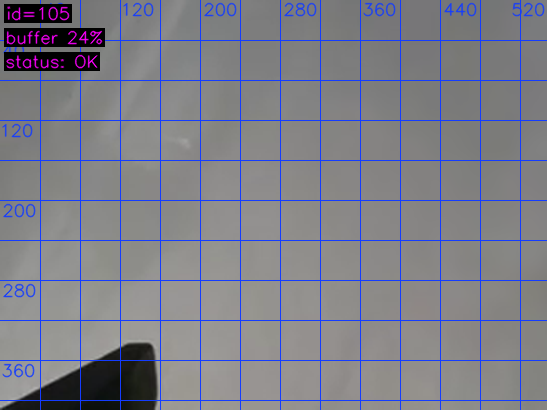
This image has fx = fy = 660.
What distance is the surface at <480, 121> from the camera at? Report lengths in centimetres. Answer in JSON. {"estimate_cm": 42.6}
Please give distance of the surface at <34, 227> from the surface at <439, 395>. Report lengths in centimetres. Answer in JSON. {"estimate_cm": 21.9}
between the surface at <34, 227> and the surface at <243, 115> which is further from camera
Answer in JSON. {"estimate": "surface at <243, 115>"}
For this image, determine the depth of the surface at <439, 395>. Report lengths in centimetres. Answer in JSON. {"estimate_cm": 32.8}
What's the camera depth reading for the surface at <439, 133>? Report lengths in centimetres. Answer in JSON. {"estimate_cm": 41.3}
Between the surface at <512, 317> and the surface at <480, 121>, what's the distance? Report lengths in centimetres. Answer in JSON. {"estimate_cm": 13.4}
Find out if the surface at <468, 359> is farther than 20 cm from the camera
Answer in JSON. {"estimate": true}
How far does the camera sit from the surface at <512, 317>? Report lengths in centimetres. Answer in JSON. {"estimate_cm": 36.0}
